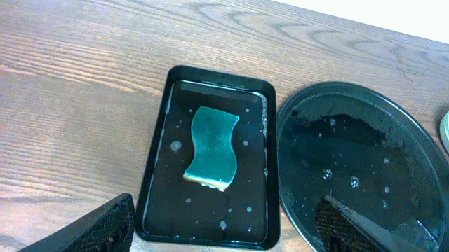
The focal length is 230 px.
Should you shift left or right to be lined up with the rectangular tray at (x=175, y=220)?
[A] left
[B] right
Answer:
[A] left
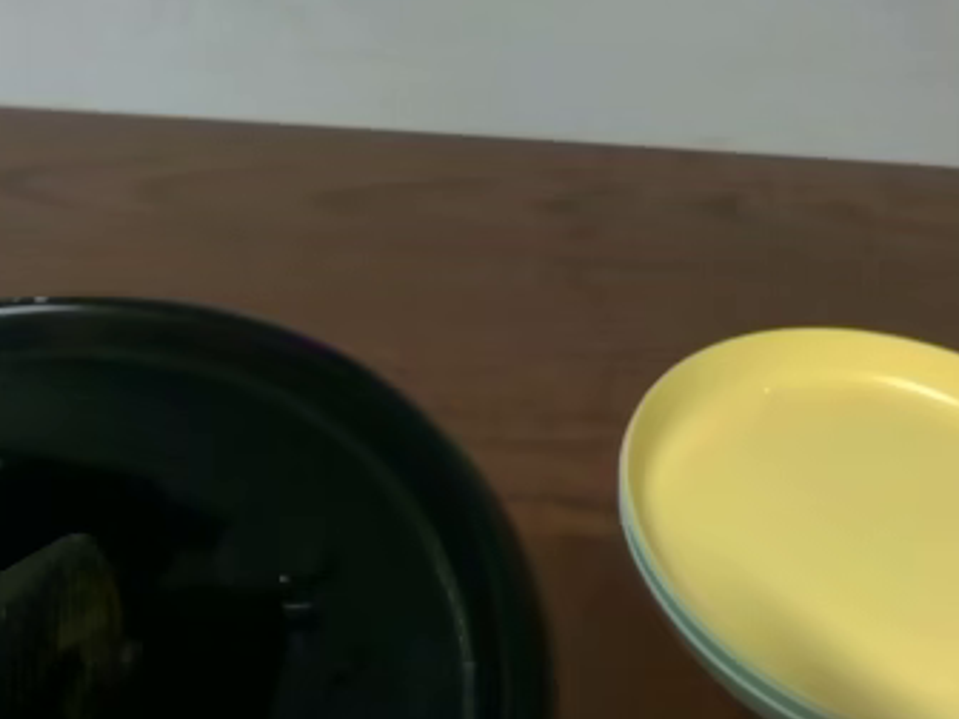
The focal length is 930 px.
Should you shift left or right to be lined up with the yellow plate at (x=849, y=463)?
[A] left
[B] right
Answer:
[B] right
